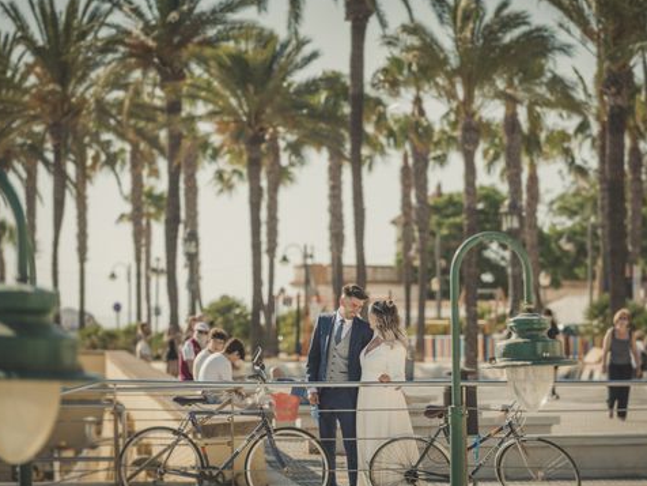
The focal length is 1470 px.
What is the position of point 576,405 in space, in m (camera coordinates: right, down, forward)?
(4.47, 2.85, 25.83)

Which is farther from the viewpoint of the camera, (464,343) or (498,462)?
(464,343)

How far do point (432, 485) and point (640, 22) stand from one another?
70.8 feet

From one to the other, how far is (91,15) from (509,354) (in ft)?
122

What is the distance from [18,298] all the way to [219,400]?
302 inches

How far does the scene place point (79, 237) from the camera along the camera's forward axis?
59839 mm

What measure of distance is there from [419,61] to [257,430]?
87.9 feet

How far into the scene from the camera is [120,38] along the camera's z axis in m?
40.8

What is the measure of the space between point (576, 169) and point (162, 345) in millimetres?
21045

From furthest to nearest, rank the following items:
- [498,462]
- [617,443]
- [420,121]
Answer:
[420,121] > [617,443] > [498,462]

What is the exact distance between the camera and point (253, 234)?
43113mm

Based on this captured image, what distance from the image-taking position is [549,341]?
8465mm

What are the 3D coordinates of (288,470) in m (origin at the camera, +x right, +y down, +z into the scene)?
(-0.29, 1.93, 12.51)

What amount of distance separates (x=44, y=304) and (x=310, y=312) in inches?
2006

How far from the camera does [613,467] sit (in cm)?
1515

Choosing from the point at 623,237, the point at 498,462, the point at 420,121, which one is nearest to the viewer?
the point at 498,462

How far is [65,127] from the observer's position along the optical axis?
4392 centimetres

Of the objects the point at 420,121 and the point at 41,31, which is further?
the point at 420,121

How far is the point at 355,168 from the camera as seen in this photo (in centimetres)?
3563

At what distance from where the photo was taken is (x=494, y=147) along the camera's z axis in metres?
65.0

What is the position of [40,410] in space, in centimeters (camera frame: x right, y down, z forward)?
(-108, 64, 564)

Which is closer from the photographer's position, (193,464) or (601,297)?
(193,464)

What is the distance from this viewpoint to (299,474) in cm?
1250
